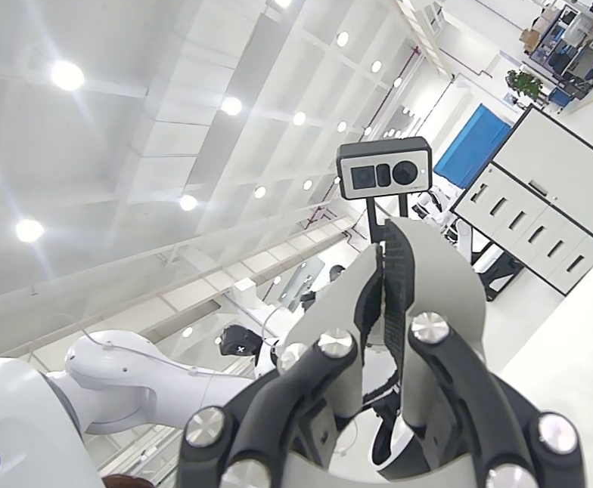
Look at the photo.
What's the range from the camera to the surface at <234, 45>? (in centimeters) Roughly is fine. 422 centimeters.
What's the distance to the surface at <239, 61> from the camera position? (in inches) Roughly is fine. The depth is 179 inches.
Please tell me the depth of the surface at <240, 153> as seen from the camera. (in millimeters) 5578 millimeters.
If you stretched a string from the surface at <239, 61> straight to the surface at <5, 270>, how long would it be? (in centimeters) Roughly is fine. Around 347 centimeters.
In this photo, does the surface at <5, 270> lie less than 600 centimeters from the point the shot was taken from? Yes.
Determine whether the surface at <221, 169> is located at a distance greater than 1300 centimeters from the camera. No.
